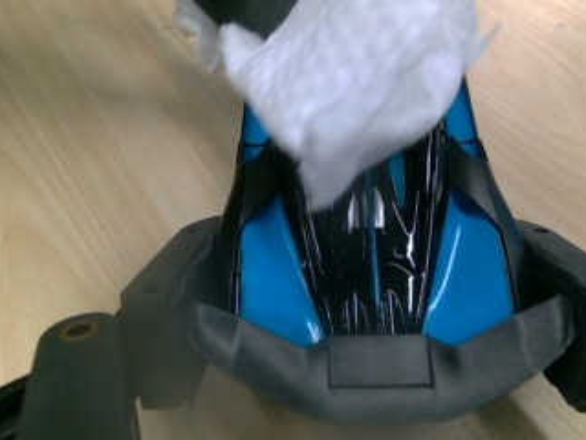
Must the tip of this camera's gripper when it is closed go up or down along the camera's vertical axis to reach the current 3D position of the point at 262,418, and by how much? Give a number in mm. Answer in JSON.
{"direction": "down", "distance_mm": 39}

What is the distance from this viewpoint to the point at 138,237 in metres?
0.12

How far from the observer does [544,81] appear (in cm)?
13.9

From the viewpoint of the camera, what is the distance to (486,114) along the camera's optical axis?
133 mm

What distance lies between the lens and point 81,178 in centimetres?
13.2

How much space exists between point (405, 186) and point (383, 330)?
1.08 inches

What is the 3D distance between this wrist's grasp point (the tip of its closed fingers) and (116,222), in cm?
7.1

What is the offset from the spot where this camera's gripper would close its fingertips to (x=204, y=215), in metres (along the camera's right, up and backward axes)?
(-0.044, 0.008, -0.009)

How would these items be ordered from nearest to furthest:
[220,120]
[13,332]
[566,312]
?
[566,312] < [13,332] < [220,120]

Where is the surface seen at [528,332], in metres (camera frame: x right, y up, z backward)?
(0.036, -0.017, -0.058)

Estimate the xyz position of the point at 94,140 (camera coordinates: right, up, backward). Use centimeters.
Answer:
(-6.7, 2.7, -13.9)

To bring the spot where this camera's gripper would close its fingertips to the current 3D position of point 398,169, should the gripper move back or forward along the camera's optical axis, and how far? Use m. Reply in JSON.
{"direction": "back", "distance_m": 0.036}

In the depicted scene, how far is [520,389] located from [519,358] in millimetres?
44

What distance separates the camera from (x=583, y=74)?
139mm

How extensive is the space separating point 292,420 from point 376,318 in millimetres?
42

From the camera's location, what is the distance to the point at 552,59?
14.4cm

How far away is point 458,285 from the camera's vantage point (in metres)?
0.07

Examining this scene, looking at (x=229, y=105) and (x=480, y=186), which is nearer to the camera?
(x=480, y=186)

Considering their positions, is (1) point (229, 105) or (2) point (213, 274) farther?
(1) point (229, 105)

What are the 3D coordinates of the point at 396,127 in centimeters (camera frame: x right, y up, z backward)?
(1.7, 1.5, -6.5)

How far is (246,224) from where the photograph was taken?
75mm

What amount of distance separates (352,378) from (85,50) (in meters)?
0.17

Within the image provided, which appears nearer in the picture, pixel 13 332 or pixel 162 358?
pixel 162 358

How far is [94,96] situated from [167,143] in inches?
1.55

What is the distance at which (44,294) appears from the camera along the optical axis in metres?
0.11

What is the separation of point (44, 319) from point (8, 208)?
0.04m

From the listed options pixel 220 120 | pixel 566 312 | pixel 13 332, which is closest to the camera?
pixel 566 312
